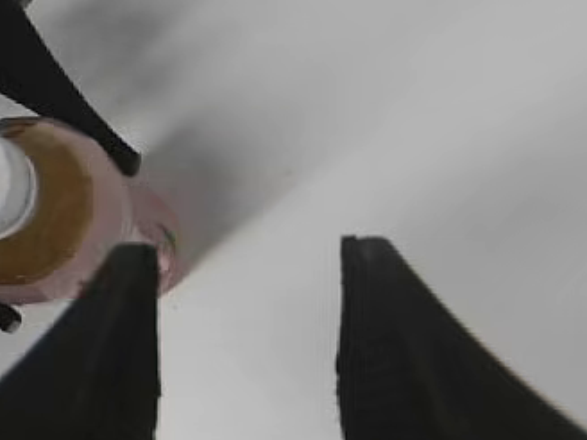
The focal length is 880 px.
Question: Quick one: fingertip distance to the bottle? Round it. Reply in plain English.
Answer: 16 centimetres, roughly.

